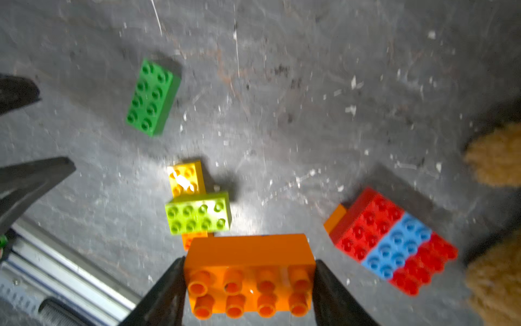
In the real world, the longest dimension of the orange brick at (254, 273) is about 6.0 centimeters.
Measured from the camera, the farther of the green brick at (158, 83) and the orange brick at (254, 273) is the green brick.
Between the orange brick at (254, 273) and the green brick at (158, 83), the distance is 18.0 centimeters.
